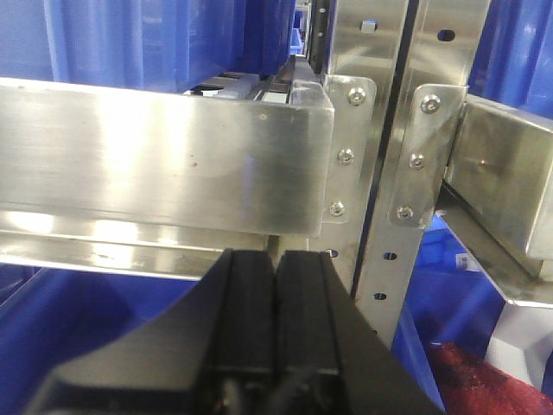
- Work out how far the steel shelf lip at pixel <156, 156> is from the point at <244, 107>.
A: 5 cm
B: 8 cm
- A
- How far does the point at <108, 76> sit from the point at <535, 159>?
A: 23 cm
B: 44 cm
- A
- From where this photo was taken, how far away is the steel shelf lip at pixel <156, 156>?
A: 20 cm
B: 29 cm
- A
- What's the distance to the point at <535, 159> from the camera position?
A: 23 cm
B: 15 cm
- A
